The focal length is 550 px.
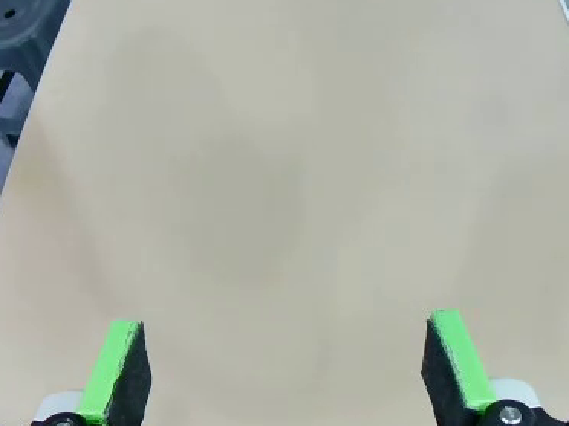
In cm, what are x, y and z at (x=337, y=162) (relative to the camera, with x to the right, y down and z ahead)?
(4.7, -4.4, 48.9)

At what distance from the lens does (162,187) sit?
18.98 inches

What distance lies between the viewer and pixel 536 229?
17.77 inches

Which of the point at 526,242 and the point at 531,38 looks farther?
the point at 531,38

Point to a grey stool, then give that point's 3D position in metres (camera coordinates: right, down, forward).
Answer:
(19, 28), at (-0.671, -0.459, 1.236)

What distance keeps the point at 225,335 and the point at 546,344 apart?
0.26 m

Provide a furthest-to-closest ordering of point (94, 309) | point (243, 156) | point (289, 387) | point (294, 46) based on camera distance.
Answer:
point (294, 46) → point (243, 156) → point (94, 309) → point (289, 387)

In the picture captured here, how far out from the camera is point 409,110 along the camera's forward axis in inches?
20.19

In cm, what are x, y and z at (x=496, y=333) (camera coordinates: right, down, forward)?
(16.7, 9.7, 41.1)

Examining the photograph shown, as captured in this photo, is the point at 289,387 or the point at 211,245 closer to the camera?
the point at 289,387

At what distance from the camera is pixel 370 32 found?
0.56 metres

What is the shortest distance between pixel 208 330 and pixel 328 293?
0.10 metres

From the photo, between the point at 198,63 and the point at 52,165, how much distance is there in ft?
0.59

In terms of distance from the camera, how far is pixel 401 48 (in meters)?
0.55

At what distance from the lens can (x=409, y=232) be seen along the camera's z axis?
0.46 metres

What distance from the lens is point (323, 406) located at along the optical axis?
0.39 metres

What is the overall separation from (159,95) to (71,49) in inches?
5.44

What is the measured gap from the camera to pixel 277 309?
428 millimetres
